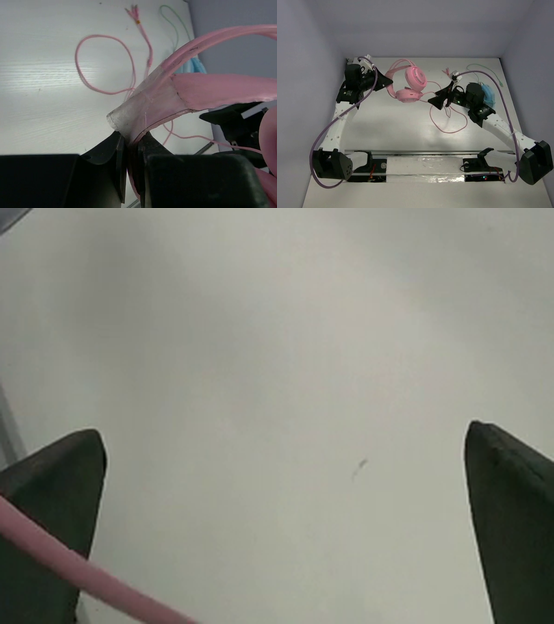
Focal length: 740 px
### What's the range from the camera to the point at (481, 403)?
15.5in.

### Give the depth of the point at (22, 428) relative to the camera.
21.8in.

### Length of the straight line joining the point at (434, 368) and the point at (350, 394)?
2.0in.

